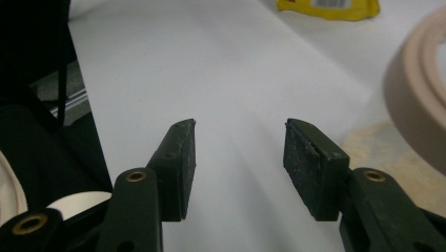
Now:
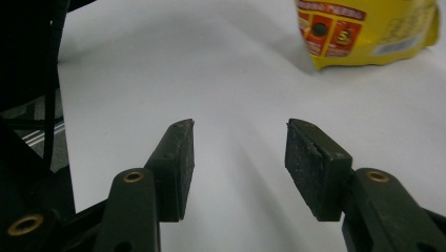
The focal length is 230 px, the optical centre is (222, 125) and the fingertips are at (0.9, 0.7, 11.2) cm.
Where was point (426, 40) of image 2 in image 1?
[367, 7]
